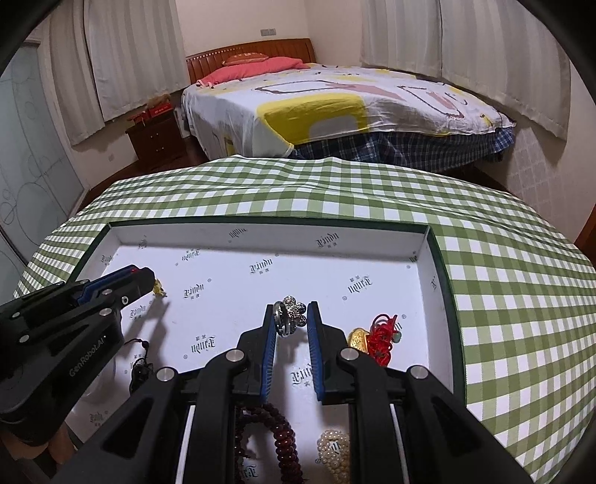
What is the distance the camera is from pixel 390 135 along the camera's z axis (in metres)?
0.420

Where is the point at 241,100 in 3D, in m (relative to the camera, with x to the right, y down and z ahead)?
(-0.102, -0.325, 0.391)

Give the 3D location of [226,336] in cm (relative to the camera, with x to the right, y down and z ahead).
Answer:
(-4.3, 5.5, 14.4)

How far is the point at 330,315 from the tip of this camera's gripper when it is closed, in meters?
0.031

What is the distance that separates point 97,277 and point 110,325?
17.9 centimetres

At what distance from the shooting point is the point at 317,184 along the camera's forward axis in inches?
10.91

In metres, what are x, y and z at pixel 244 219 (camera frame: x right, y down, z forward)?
(-0.035, -0.027, 0.172)

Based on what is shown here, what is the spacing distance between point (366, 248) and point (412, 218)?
0.066 metres

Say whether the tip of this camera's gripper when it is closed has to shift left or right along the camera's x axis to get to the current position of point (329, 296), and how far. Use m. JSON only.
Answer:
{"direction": "right", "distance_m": 0.026}

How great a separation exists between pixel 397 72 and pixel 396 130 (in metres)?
1.250

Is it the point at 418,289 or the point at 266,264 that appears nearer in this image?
the point at 418,289

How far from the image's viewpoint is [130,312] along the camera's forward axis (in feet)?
0.530

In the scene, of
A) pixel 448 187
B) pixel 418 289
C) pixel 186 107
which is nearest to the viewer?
pixel 418 289

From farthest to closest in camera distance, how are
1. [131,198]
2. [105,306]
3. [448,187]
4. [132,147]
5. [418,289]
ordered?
[132,147], [131,198], [448,187], [418,289], [105,306]

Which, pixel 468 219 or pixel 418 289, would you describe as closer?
pixel 418 289

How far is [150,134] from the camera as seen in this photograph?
4.843 feet

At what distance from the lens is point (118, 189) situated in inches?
16.39

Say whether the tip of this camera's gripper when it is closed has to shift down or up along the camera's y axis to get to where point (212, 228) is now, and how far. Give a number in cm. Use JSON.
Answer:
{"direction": "up", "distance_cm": 5.9}

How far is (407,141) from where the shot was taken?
0.458 m

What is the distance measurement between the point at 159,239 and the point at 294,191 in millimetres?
146

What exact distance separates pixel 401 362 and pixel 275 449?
91 mm

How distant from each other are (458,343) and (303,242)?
13.0 cm

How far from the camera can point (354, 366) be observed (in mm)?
69

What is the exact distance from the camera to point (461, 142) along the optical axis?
548mm

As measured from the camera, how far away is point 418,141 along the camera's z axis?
1.549 feet

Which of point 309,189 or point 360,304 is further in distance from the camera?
point 309,189

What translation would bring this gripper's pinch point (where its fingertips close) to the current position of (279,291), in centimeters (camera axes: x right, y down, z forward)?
(-0.8, -1.1, 3.4)
